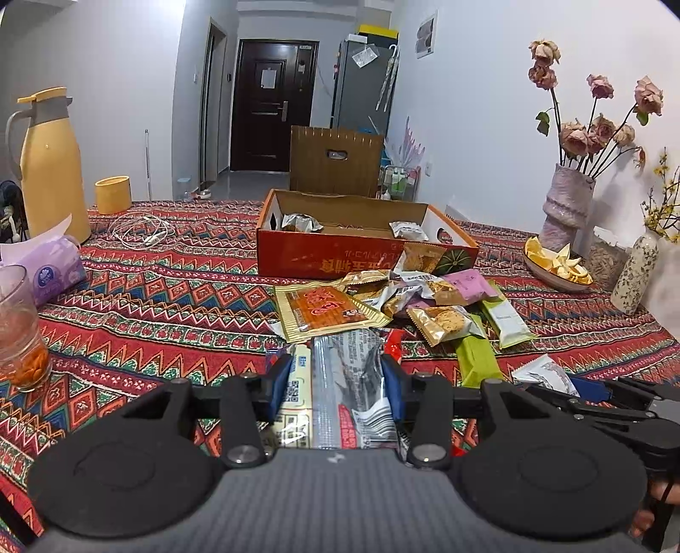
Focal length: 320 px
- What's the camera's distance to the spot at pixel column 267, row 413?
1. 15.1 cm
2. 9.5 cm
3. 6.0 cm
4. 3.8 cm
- 2
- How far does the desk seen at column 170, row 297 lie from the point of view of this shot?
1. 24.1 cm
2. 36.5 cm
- 2
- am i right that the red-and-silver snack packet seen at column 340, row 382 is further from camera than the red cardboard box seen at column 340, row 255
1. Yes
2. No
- 2
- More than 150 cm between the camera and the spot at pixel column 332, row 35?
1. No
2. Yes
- 2
